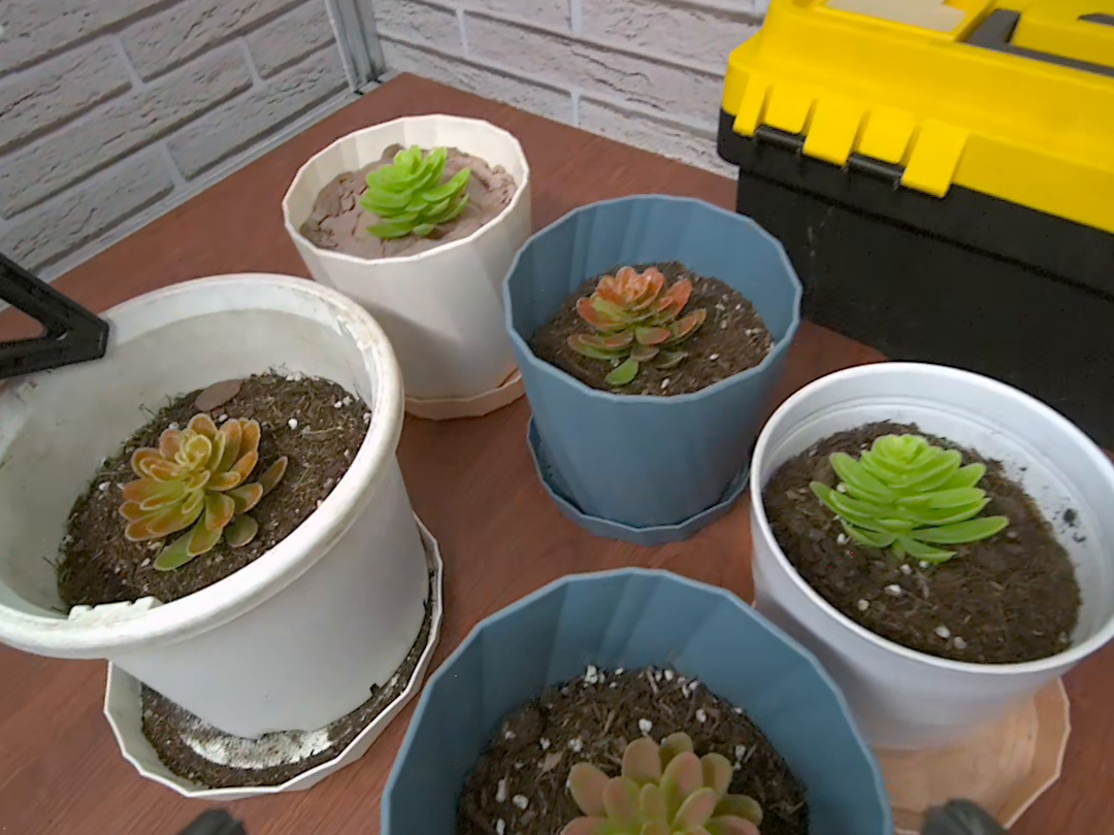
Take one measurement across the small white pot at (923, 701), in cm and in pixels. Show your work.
True span ≈ 13.1 cm
Opposite edges: (808, 386), (1055, 678)
Span in the image = √((1055 - 808)² + (678 - 386)²) = 382 px
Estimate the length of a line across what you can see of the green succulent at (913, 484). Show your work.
True span ≈ 4.1 cm
Opposite edges: (896, 550), (926, 440)
Span in the image = √((926 - 896)² + (550 - 440)²) = 114 px
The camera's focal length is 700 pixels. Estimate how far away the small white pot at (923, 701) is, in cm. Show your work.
Depth = focal length × true span / span in the image = 700 × 13.1 / 382 = 24.0 cm
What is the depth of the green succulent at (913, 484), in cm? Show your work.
Depth = focal length × true span / span in the image = 700 × 4.1 / 114 = 25.2 cm
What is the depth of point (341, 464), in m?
0.307
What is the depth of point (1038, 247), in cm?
34.3
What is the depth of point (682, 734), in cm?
22.9
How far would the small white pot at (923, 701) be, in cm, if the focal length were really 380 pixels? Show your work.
Depth = focal length × true span / span in the image = 380 × 13.1 / 382 = 13.0 cm
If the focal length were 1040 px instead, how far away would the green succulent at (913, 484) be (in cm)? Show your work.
Depth = focal length × true span / span in the image = 1040 × 4.1 / 114 = 37.4 cm
